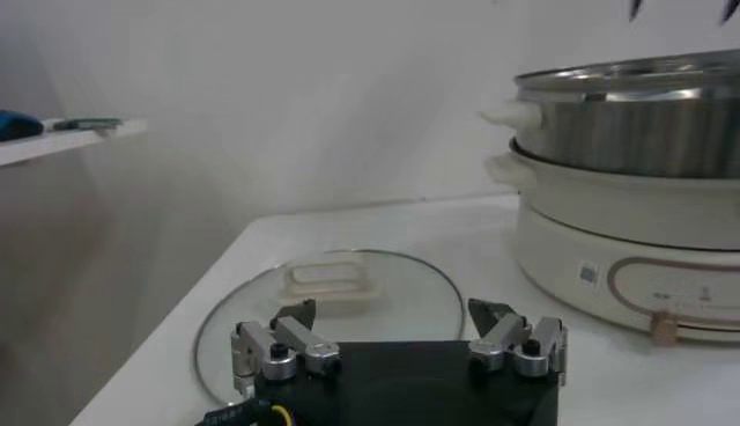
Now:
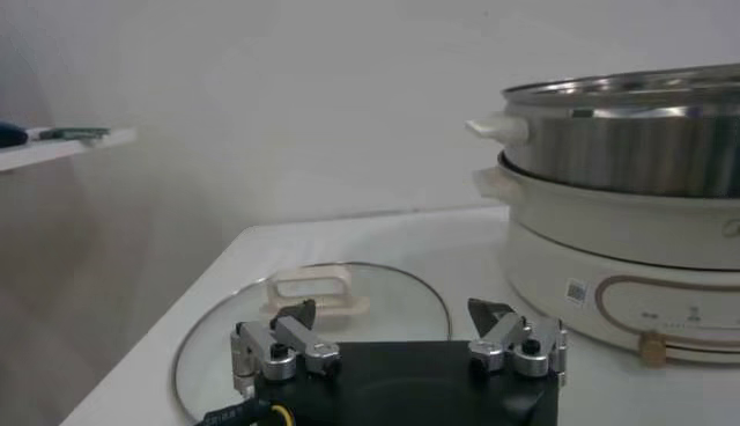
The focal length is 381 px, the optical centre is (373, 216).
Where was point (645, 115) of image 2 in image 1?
[659, 98]
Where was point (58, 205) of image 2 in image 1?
[71, 197]
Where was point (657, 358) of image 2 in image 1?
[668, 338]
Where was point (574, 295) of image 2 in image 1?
[586, 277]
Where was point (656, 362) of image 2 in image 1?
[667, 342]
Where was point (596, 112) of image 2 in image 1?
[609, 96]
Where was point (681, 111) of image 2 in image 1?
[695, 93]
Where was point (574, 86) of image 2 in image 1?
[585, 72]
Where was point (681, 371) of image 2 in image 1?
[692, 350]
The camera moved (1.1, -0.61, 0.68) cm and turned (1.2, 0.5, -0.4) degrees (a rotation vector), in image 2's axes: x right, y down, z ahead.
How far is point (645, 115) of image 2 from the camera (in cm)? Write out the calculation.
Match in image 1: (659, 98)
Lens distortion: small
Without the rotation = (659, 98) rotated by (-1.2, -0.5, 0.4) degrees = (653, 109)
Shift in x = 653 − 645 = 8 px, too small to triangulate
Depth ≈ 25.5 cm
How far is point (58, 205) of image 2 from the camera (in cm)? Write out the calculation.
Match in image 1: (71, 197)
Lens distortion: small
Without the rotation = (71, 197) rotated by (-1.2, -0.5, 0.4) degrees = (66, 203)
Shift in x = 66 − 58 = 8 px, too small to triangulate
Depth ≈ 73.2 cm
